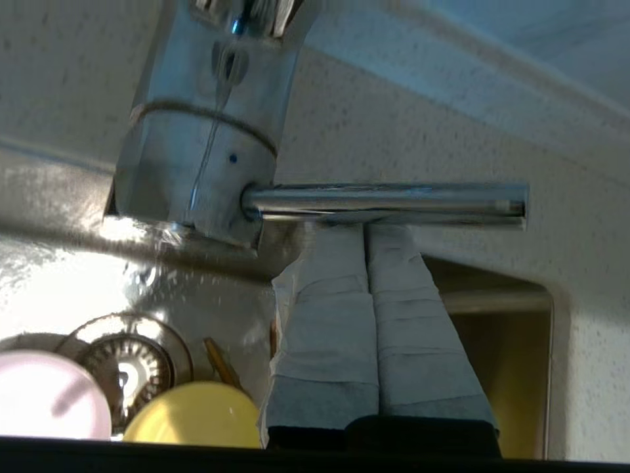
Okay, the surface at <622, 357> versus the surface at <72, 128>: which one's closer to the camera?
the surface at <72, 128>
The surface at <195, 106> is how far from the camera (metres)? Roughly is fine.
approximately 0.12 metres
Need to know the nearer one: the surface at <417, 57> or the surface at <115, 102>.
the surface at <115, 102>
Please report the distance between the lens and the surface at <18, 295>. (in metres) Roughly is fine.
approximately 0.33 metres
What is the depth value of the surface at <335, 157> (metres)? Roughly is fine.
approximately 0.22 metres
